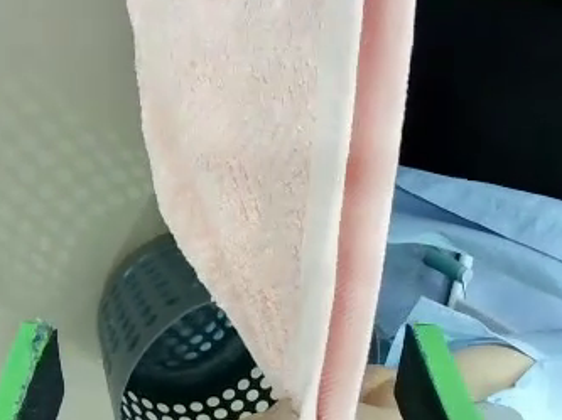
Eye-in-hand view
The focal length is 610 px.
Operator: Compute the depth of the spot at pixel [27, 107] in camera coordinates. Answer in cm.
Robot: 52cm
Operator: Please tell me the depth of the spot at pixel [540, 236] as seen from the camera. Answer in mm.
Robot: 494mm
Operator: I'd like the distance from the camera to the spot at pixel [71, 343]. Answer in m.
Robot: 0.60m
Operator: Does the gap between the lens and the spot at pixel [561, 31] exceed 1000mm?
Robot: No
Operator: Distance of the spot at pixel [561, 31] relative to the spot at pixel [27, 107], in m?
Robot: 0.49m
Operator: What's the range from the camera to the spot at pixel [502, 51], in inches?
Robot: 21in
